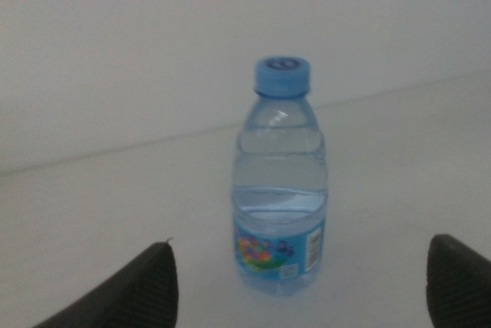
Q1. What is the remaining forward travel for the fingers to reach the blue cap, in inches?
A1. 4.4 inches

Q2. What is the two-direction offset between the gripper axis and the blue cap, in inches?
A2. left by 0.2 inches and up by 1.4 inches

